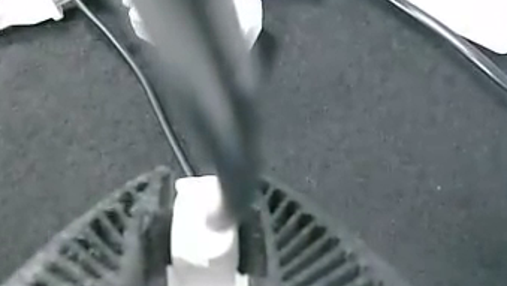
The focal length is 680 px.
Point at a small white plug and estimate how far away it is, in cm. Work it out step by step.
Position in the image: (201, 258)
Edges: (171, 244), (238, 244)
Size in pixels = 238 − 171 = 67 px
True size ≈ 1.2 cm
Depth = focal length × true size / size in pixels = 680 × 1.2 / 67 = 12.2 cm
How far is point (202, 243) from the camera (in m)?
0.118
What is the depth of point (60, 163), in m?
0.265
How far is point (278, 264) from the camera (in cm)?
10.2
